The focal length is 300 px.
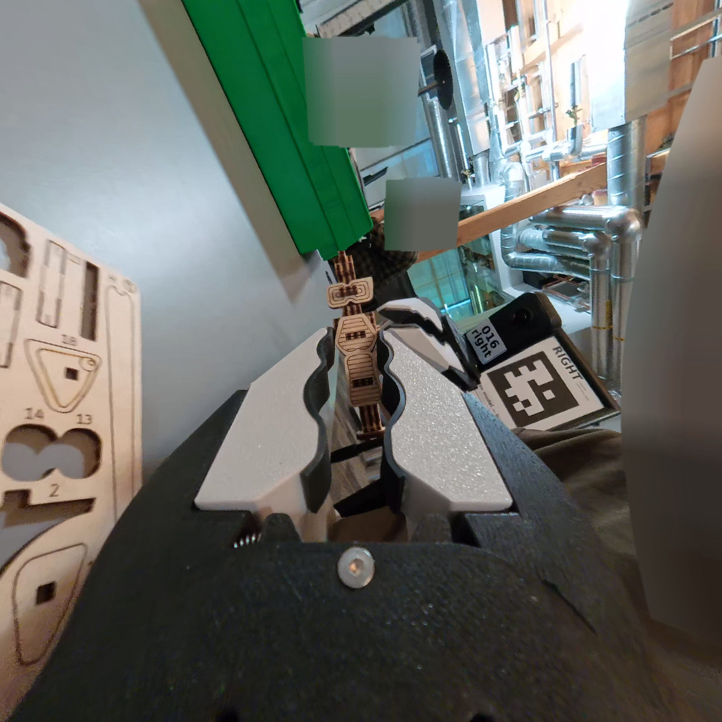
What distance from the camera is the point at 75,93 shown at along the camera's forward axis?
120 mm

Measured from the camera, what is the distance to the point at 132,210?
12.8cm

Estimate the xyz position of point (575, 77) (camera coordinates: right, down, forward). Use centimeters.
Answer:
(153.7, -202.7, 216.7)

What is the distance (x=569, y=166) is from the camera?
10.205 ft

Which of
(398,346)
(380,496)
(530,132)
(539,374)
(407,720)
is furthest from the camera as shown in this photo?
(530,132)

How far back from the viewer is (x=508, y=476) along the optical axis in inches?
2.73

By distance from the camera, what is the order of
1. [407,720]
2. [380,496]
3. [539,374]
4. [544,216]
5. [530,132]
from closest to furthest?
1. [407,720]
2. [380,496]
3. [539,374]
4. [544,216]
5. [530,132]

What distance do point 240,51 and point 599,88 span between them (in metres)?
2.80

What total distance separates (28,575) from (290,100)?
421 mm

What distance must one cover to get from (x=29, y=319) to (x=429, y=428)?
0.344 feet

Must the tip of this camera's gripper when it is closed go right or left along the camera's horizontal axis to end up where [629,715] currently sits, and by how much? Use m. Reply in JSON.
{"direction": "right", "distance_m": 0.033}

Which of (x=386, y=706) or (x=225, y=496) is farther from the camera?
(x=225, y=496)

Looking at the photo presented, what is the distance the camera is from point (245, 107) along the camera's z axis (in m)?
0.34

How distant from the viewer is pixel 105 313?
0.316 feet

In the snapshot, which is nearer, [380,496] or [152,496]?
[152,496]

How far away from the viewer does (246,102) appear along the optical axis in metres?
0.33

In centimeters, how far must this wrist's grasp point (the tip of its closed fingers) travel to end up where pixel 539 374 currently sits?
73.9

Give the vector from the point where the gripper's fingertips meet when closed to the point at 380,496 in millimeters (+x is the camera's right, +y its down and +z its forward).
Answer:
(27, 201, 265)

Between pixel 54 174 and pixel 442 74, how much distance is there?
3.48m

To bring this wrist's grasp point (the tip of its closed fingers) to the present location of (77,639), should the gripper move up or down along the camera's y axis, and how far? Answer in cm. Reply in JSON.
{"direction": "down", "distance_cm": 5.6}

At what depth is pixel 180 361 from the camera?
123 millimetres

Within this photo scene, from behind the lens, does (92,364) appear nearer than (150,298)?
Yes

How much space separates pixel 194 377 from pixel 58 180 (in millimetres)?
77

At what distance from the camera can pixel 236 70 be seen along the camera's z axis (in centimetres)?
32.0

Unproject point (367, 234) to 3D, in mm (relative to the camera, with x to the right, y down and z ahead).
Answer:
(38, -728, 1748)

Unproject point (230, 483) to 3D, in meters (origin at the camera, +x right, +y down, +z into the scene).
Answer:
(-0.029, 0.027, 0.067)
